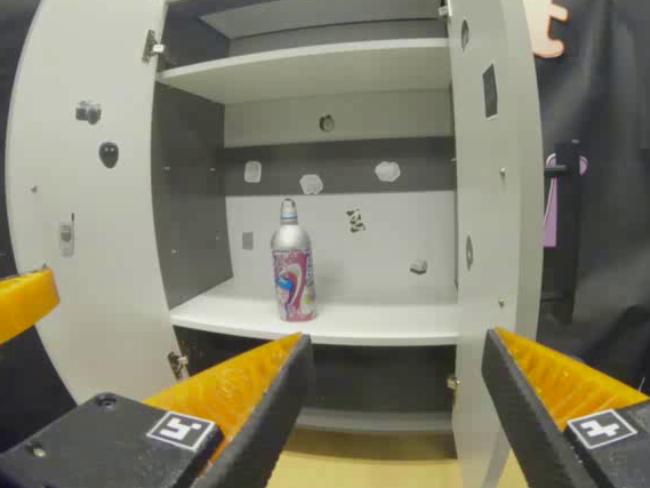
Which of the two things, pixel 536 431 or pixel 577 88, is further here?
pixel 577 88

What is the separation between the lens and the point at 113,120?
42.4cm

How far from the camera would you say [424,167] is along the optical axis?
66.4cm

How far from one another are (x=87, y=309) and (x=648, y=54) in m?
1.38

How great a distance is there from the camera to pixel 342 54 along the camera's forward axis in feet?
1.45

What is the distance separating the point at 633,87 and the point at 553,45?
0.963 feet

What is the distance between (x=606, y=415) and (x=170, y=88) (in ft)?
2.23

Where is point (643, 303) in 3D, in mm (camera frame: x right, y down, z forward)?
(973, 265, 820)

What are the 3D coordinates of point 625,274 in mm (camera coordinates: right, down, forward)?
(886, 146, 832)

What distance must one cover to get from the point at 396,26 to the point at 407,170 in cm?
34.8

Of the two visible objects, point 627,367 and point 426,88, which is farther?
point 627,367

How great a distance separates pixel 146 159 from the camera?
510mm

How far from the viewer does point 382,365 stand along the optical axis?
72.6cm

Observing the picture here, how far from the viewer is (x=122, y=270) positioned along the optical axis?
47.0 cm

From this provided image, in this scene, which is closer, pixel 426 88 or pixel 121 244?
pixel 121 244

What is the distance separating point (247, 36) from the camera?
2.218ft

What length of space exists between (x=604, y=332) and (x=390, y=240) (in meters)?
0.84

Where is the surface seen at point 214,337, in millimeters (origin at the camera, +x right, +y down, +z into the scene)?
(-229, 219, 704)

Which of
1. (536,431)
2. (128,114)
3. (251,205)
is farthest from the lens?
(251,205)

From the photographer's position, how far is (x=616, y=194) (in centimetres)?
79.1

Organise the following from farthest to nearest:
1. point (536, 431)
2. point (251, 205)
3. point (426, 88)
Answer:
point (251, 205) → point (426, 88) → point (536, 431)

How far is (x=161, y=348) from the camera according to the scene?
1.777 feet

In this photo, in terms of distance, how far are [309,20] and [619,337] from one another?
1.35 m
